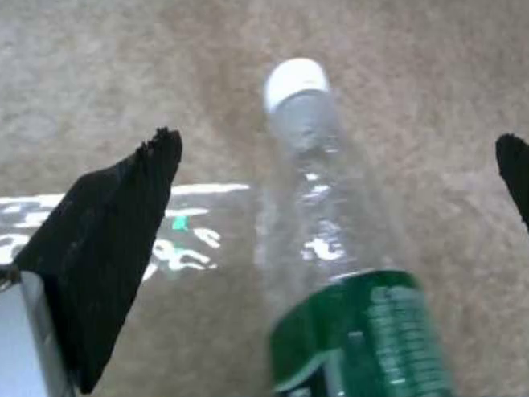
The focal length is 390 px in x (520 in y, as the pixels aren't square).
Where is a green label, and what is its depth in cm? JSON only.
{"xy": [358, 341], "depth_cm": 11.6}
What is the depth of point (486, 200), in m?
0.225
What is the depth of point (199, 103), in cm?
22.2
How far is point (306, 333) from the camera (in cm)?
12.2
